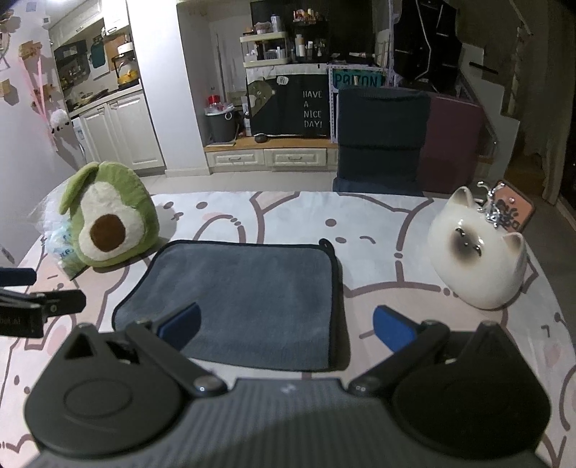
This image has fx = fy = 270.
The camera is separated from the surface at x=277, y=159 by 204.8 cm.
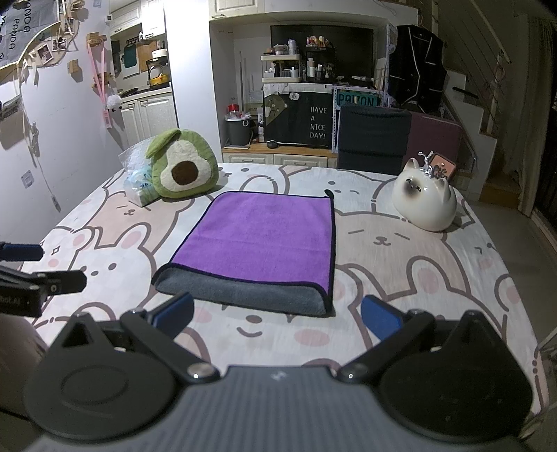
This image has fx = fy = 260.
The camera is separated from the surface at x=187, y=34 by 169.9 cm.
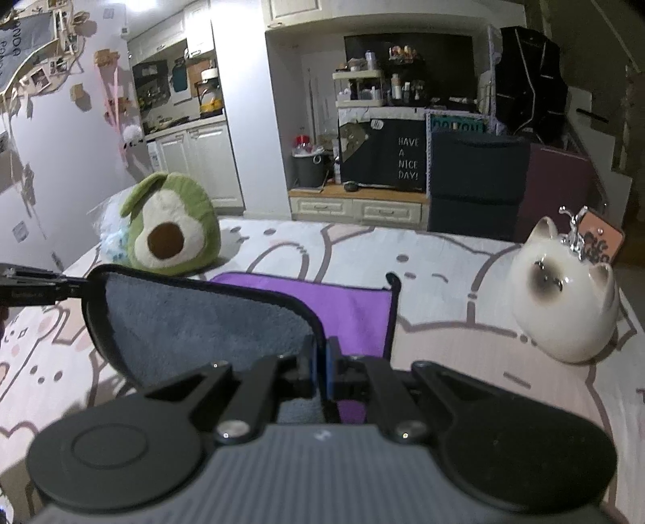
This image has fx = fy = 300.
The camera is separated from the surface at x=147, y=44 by 180.3 cm.
